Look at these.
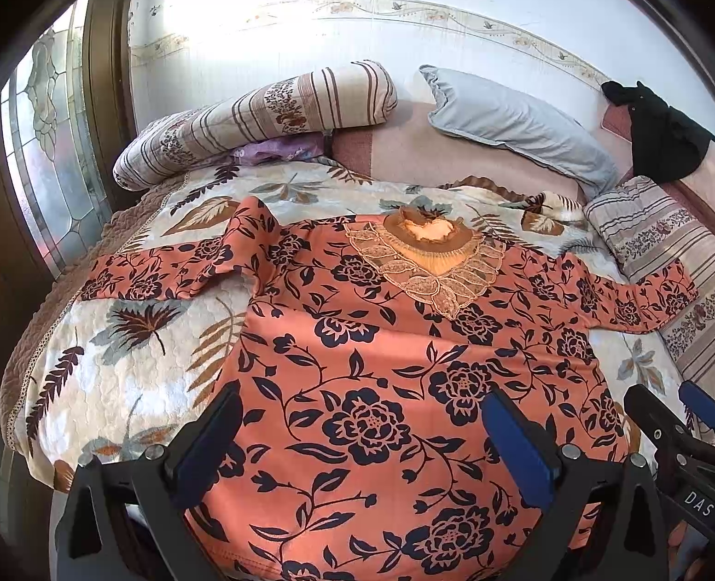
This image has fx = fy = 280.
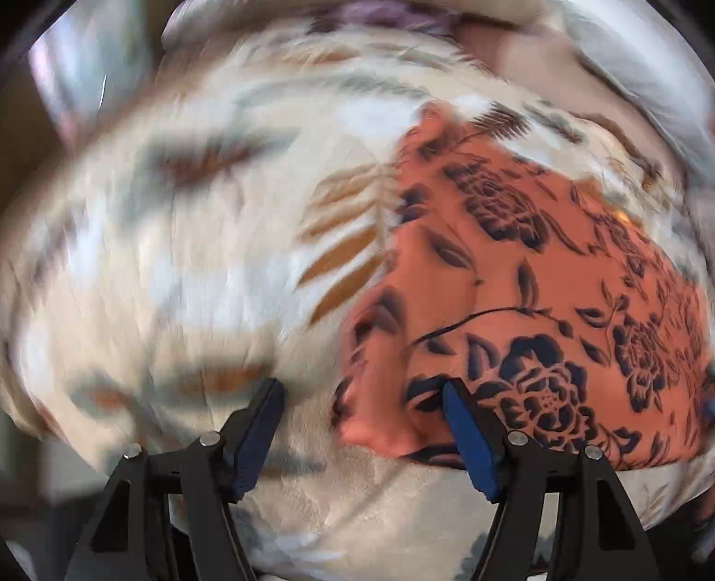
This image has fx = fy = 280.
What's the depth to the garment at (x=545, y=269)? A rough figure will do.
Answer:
Maybe 14 cm.
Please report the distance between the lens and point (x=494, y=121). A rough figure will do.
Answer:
Roughly 27 cm from the viewpoint.
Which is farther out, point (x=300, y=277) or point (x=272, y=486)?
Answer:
Point (x=300, y=277) is further away.
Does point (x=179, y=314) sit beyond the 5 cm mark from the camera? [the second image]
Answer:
yes
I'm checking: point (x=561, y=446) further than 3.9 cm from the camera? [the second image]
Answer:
yes
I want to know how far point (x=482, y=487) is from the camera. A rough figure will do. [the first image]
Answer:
It's about 19 cm away.
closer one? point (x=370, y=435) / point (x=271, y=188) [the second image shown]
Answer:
It looks like point (x=370, y=435) is nearer.
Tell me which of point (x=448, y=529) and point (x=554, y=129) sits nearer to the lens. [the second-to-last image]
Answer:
Looks like point (x=448, y=529).
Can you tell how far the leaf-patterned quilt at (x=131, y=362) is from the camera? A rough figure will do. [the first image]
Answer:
Maybe 25 cm.
